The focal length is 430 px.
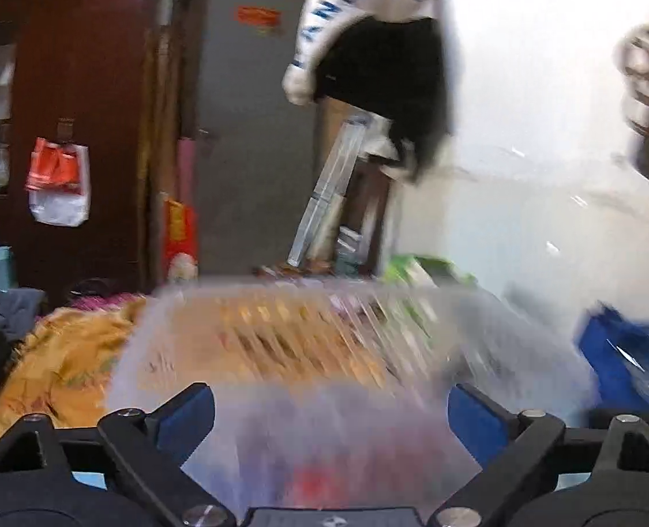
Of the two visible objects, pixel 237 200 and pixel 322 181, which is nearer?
pixel 322 181

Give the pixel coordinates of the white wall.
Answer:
(532,170)

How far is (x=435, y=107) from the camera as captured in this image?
4.199ft

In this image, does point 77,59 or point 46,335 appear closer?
point 46,335

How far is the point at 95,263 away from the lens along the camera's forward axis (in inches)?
83.68

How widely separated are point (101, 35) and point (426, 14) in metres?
1.67

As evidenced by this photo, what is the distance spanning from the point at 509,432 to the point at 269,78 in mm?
2671

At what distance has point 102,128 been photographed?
198.4 centimetres

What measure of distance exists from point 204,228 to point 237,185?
0.33m

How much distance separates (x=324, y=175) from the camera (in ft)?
6.68

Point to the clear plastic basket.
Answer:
(307, 337)

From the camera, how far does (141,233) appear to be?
2245 mm

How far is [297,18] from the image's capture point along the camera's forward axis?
7.850 feet

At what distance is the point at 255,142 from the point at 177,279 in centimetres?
95.5

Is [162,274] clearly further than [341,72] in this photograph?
Yes

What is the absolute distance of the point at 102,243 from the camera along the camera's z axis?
83.54 inches

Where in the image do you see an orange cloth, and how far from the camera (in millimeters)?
(60, 361), 876 millimeters

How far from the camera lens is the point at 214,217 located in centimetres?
259.6

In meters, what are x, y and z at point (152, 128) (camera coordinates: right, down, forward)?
(-1.019, -0.816, 2.336)

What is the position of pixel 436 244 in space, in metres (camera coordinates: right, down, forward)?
(0.367, -0.063, 1.377)
